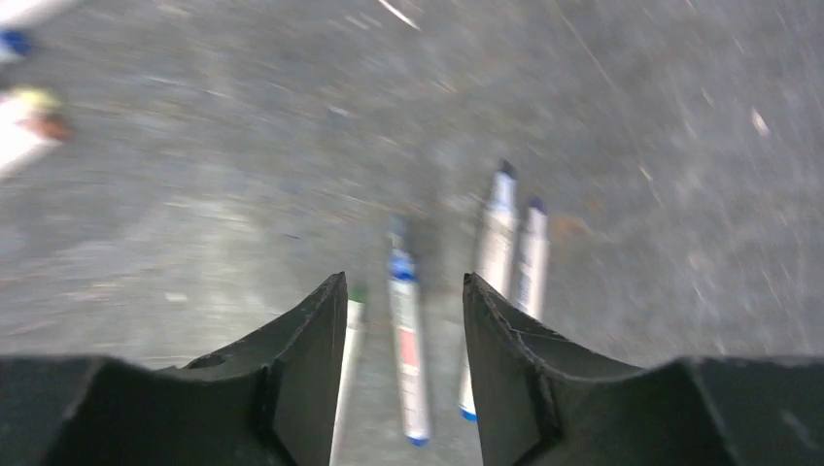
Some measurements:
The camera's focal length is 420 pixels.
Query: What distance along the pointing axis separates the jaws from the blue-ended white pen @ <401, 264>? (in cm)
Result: 4.5 cm
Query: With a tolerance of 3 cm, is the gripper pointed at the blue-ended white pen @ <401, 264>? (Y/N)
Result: N
